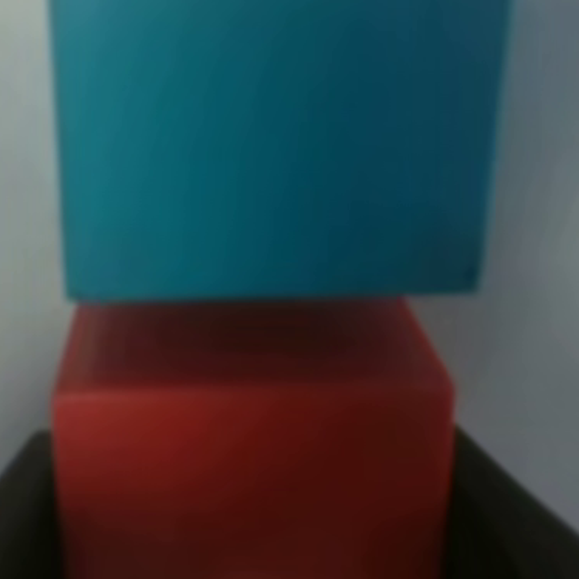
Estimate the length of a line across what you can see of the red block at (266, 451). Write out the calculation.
Physical span ≈ 4.1 cm
Edge pixels: (53, 451), (453, 451)
Span in pixels = 453 - 53 = 400 px
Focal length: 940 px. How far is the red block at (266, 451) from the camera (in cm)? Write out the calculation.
Depth = focal length × physical span / span in pixels = 940 × 4.1 / 400 = 9.6 cm
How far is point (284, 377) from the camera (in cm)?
9.4
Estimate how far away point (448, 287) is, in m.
0.094
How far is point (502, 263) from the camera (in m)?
0.138
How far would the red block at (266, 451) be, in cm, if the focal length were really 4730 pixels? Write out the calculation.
Depth = focal length × physical span / span in pixels = 4730 × 4.1 / 400 = 48.5 cm
